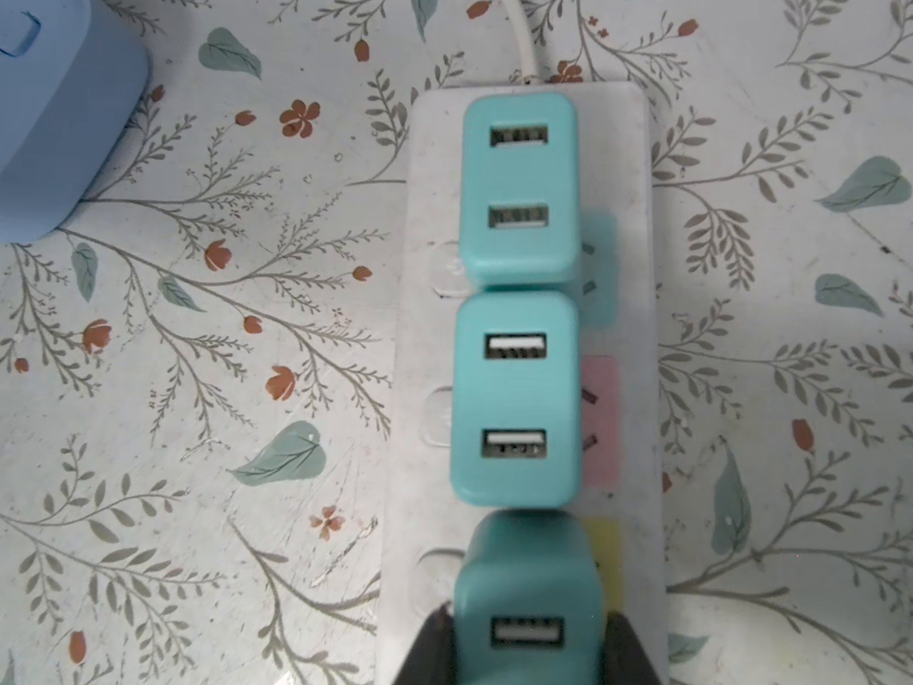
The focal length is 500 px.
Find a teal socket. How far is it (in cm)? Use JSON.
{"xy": [519, 346], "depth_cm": 10.1}
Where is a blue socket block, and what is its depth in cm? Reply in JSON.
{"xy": [529, 607], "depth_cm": 8.5}
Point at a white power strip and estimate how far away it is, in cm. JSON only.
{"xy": [430, 523], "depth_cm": 13.9}
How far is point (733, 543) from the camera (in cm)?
16.0
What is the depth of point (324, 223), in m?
0.19
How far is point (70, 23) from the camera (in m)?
0.18
